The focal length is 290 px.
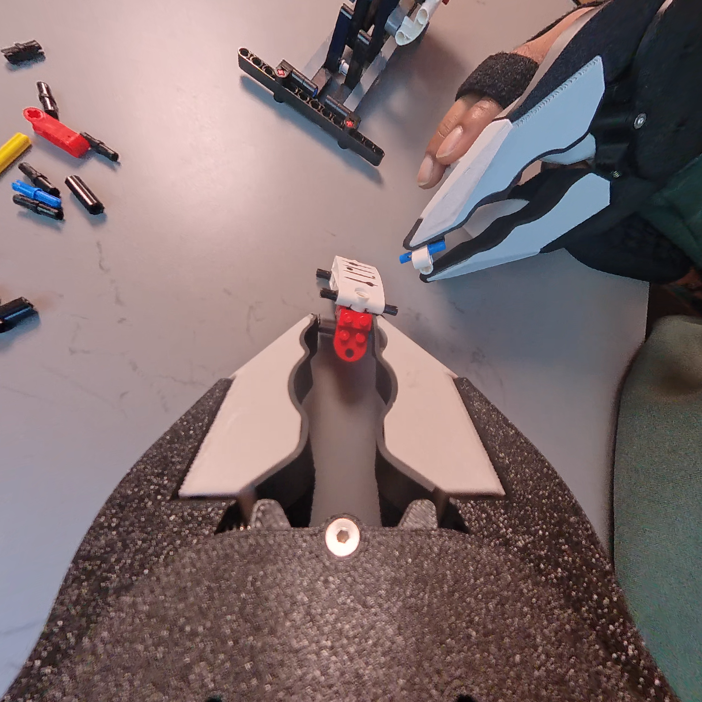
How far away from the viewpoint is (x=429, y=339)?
186 millimetres

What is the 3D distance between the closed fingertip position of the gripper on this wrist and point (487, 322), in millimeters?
108

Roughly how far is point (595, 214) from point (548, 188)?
0.095 ft

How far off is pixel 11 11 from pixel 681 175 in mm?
427

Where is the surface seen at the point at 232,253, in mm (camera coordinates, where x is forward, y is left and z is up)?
(156, 63, 52)

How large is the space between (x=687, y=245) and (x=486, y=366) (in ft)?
0.817

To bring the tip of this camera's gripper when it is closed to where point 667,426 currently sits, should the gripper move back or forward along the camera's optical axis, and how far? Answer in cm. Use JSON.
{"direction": "forward", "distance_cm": 3.8}

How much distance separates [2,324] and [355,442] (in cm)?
15.4

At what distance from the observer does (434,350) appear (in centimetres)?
18.5

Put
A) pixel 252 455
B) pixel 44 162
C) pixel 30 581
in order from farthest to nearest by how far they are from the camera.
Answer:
pixel 44 162, pixel 30 581, pixel 252 455

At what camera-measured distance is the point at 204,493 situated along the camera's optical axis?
6.3 centimetres

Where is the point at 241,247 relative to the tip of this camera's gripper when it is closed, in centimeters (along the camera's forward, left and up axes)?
(0.6, 5.9, 4.2)

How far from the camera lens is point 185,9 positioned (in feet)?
0.596

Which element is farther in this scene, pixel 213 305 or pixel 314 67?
pixel 314 67

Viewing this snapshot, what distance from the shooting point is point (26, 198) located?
12.6cm

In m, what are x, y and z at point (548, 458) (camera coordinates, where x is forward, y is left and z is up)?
(0.194, -0.130, -0.071)

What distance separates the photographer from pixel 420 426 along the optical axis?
7.9 centimetres

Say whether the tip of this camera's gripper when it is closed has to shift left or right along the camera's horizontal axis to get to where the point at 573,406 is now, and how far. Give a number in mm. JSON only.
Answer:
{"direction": "right", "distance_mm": 161}

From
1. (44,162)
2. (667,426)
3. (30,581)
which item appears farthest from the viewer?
(667,426)

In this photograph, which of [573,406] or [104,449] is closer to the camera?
[104,449]

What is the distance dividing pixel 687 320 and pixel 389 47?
0.341 m

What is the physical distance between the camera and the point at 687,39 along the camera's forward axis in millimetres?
119

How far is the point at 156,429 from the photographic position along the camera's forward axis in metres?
0.127

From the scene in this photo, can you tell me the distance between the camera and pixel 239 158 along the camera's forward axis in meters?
0.171

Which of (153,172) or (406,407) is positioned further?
(153,172)

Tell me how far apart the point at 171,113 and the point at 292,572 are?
222 mm

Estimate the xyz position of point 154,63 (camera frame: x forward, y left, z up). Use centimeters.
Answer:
(16.7, 11.1, 16.3)
